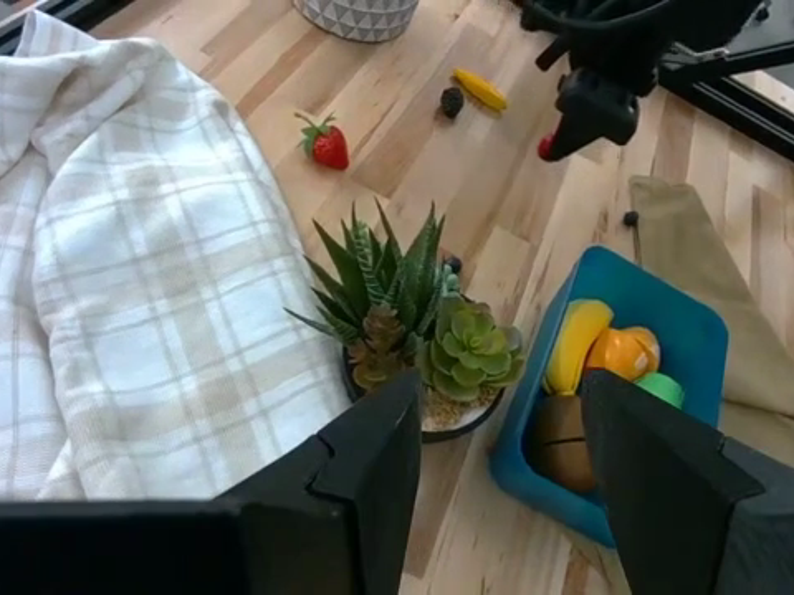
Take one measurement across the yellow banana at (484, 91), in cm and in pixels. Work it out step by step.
Actual span ≈ 6.4 cm
Opposite edges: (456, 69), (505, 108)
Span in the image = √((505 − 456)² + (108 − 69)²) = 63 px
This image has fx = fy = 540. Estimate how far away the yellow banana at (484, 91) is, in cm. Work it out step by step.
Depth = focal length × actual span ÷ span in the image = 540 × 6.4 ÷ 63 = 54.9 cm
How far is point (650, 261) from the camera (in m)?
0.520
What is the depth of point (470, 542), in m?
0.338
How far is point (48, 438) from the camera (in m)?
0.264
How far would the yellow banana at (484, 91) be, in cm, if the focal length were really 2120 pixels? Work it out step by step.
Depth = focal length × actual span ÷ span in the image = 2120 × 6.4 ÷ 63 = 215.4 cm
